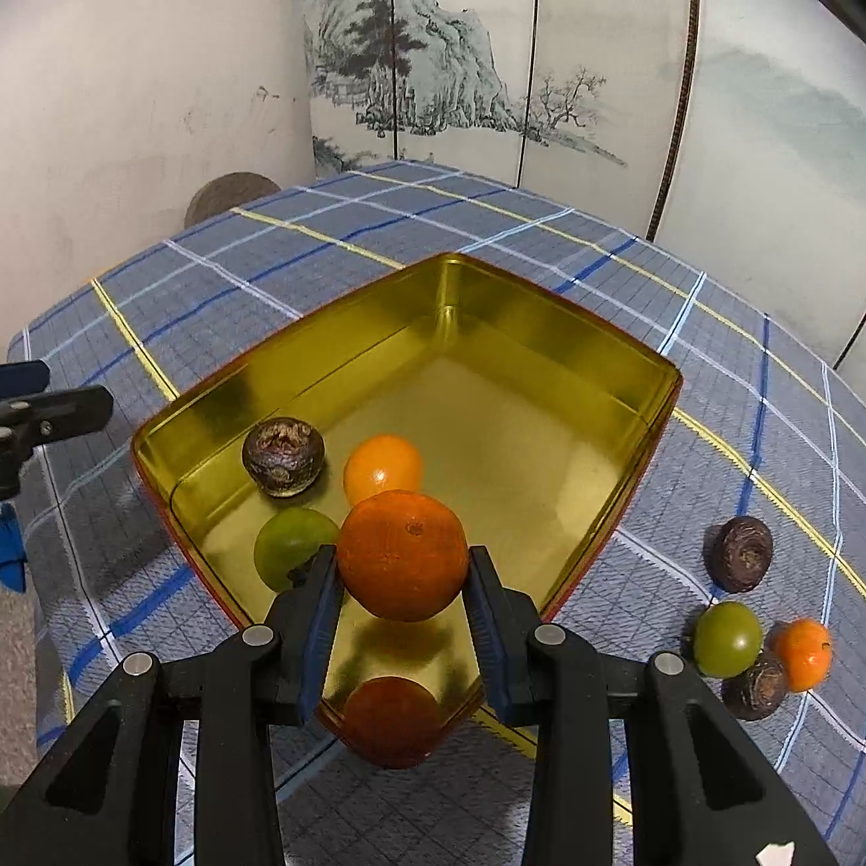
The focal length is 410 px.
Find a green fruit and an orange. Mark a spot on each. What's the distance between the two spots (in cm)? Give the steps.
Green fruit: at (294, 533), depth ~ 15.0 cm
Orange: at (383, 464), depth ~ 17.0 cm
Difference across the image ~ 4.2 cm
Depth difference = 17.0 - 15.0 = 2.0 cm
Total distance = sqrt(difference across the image**2 + depth difference**2) = sqrt(4.2**2 + 2.0**2) = 4.7 cm
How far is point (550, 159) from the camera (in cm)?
80.8
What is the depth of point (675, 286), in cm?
35.1
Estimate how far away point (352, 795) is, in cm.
11.4
